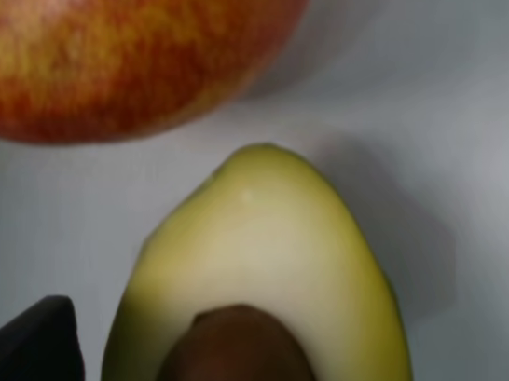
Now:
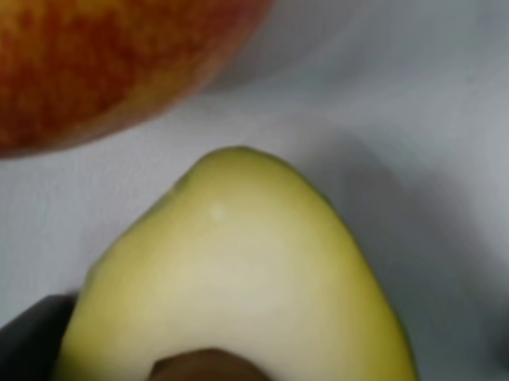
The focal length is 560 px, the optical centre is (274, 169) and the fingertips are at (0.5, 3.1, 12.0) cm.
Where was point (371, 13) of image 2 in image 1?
[371, 37]
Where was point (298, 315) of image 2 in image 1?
[309, 279]
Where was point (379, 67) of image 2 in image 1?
[378, 81]
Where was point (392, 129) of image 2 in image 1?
[389, 133]
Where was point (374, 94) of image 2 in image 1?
[374, 104]
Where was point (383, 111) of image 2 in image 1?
[382, 118]
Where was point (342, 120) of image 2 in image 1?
[347, 125]
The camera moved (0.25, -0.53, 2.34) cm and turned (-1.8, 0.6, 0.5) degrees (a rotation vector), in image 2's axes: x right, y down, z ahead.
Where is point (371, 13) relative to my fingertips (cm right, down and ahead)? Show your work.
Same point in image 1: (371, 37)
Lens distortion: small
With the camera's turn undone = (371, 37) rotated by (1.8, -0.6, -0.5) degrees = (364, 18)
Disparity in x = 364 - 371 = -7 px, too small to triangulate
Estimated depth: about 11.7 cm
Right of the camera = (x - centre x) * depth / focal length = (371 - 274) * 11.7 / 560 = 2.0 cm
Down from the camera = (y - centre y) * depth / focal length = (13 - 169) * 11.7 / 560 = -3.3 cm
From the fingertips = (right, down, depth) - fingertips = (2.0, -3.3, 11.7) - (0.5, 3.1, 12.0) = (1.5, -6.4, -0.3) cm
Between the fingers? no
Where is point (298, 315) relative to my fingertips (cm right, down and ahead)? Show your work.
Same point in image 1: (309, 279)
Lens distortion: small
With the camera's turn undone = (309, 279) rotated by (1.8, -0.6, -0.5) degrees = (304, 260)
Disparity in y = 260 - 315 = -55 px
Pixels from centre = 260 - 169 = 91 px
Depth = (focal length * move down - pixels from centre * move ahead) / disparity = (560 * (-0.53) - 91 * 2.34) / (-55) = (-296.8 - 212.94) / (-55) = -509.74 / (-55) = 9.3 cm
Right of the camera = (x - centre x) * depth / focal length = (298 - 274) * 9.3 / 560 = 0.4 cm
Down from the camera = (y - centre y) * depth / focal length = (315 - 169) * 9.3 / 560 = 2.4 cm
From the fingertips = (right, down, depth) - fingertips = (0.4, 2.4, 9.3) - (0.5, 3.1, 12.0) = (-0.1, -0.7, -2.7) cm
Between the fingers? maybe
